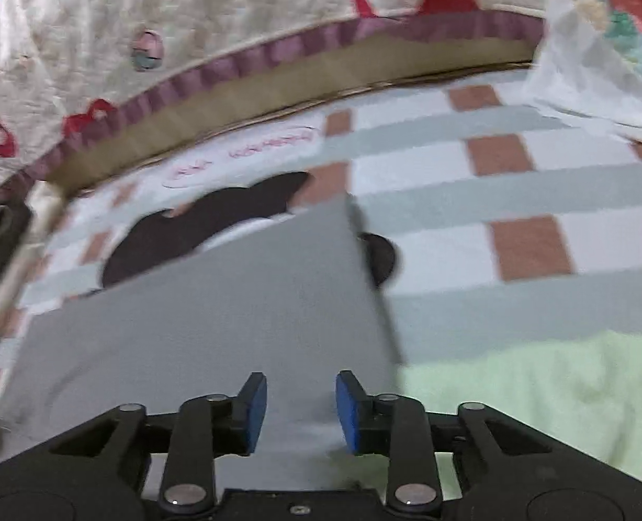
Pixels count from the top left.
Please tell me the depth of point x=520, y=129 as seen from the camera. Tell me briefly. Roughly 39.3 centimetres.
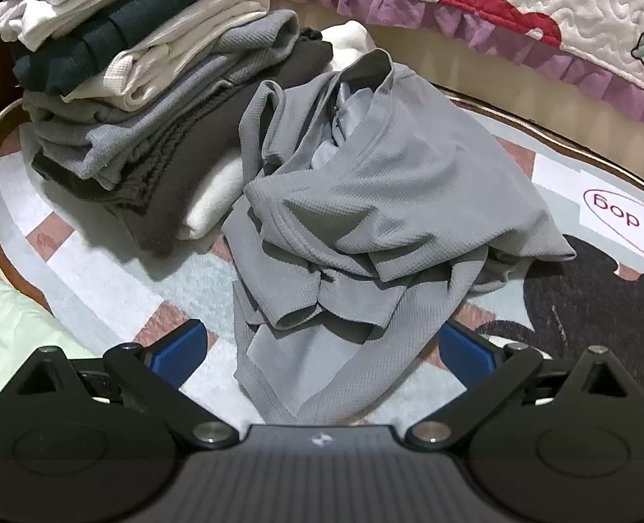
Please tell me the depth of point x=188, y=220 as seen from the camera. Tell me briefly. Roughly 32.4 centimetres.
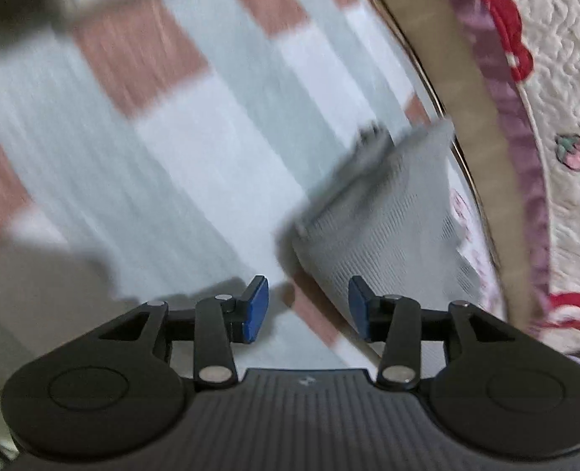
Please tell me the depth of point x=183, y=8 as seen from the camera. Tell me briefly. Roughly 15.6 centimetres.
